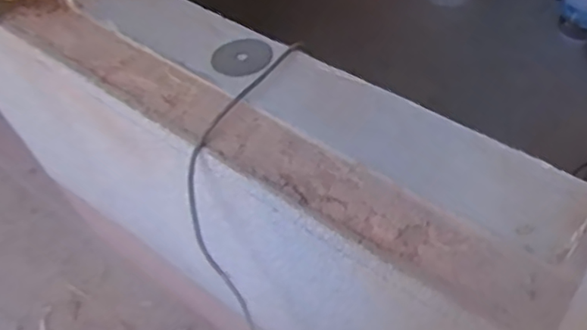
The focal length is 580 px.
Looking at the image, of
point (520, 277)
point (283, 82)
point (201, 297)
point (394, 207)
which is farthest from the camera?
point (201, 297)

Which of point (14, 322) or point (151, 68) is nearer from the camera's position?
point (151, 68)

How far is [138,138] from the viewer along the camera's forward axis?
3.026 feet

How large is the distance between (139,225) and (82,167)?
174mm

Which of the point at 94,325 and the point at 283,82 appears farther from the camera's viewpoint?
the point at 94,325

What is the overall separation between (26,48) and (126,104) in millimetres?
266

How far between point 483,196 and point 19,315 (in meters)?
1.582

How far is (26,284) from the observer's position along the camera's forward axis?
1888 millimetres

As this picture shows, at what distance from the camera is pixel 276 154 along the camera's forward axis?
77.3cm

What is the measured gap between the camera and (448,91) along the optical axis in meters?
2.585

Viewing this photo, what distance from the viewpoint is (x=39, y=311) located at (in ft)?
5.972

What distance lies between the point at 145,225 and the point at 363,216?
0.733 m

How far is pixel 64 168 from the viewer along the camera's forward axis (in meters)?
1.411

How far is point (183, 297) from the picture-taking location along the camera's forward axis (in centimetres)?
178.3

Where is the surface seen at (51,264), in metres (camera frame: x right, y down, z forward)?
(-0.716, 0.296, 1.908)

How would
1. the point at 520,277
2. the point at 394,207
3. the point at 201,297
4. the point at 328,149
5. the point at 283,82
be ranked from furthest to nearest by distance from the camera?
the point at 201,297 > the point at 283,82 > the point at 328,149 > the point at 394,207 > the point at 520,277

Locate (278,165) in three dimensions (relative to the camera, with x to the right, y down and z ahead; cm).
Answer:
(-1.7, 0.0, 76.6)

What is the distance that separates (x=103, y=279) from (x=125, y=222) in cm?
53.7

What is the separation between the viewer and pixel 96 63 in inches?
36.82

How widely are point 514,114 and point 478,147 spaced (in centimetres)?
192.0

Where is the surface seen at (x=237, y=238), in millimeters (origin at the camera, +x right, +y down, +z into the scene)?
(-83, 114, 940)

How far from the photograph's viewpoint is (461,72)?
2.545 metres

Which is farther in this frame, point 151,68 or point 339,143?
point 151,68
